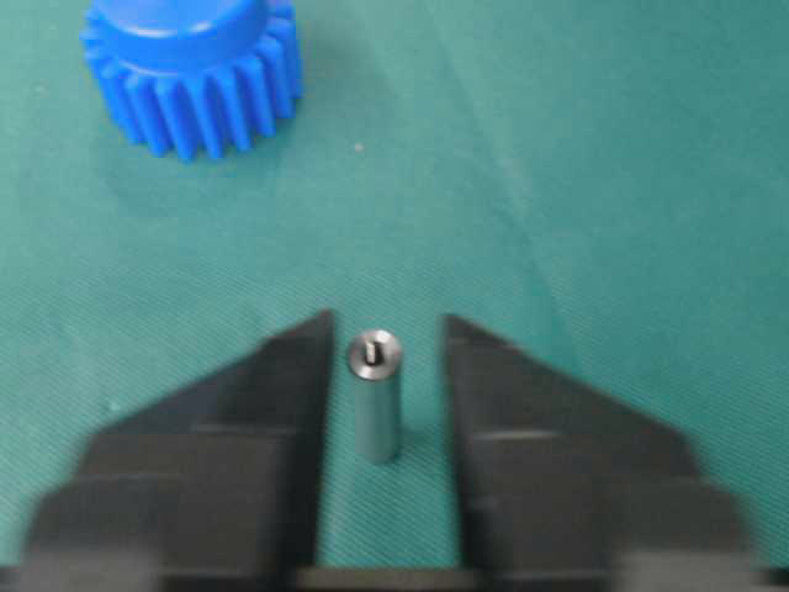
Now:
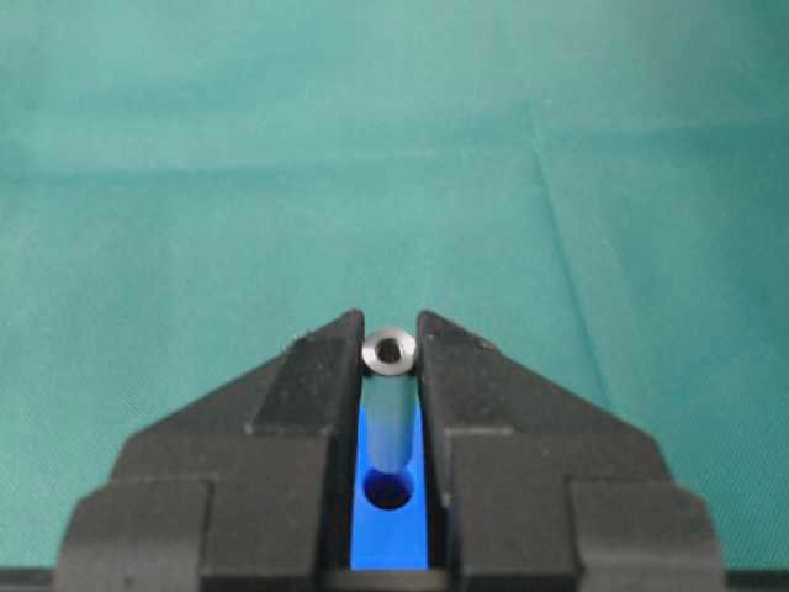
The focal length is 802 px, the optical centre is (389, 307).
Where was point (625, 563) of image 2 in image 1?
on the gripper
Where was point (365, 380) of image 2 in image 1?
moved
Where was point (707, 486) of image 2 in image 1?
[502, 17]
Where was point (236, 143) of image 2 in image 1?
out of view
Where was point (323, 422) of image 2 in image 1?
on the gripper
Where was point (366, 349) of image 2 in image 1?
moved
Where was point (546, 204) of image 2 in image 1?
out of view
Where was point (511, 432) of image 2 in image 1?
on the gripper
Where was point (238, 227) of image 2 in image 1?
out of view
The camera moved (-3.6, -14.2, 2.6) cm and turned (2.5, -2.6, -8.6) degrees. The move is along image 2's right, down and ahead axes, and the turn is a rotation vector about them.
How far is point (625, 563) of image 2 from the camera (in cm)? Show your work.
Match in image 1: it moves with the camera, so can't triangulate
Depth ≈ 7.9 cm
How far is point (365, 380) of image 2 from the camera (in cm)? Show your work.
Match in image 1: it moved, so can't triangulate
Depth ≈ 14.5 cm
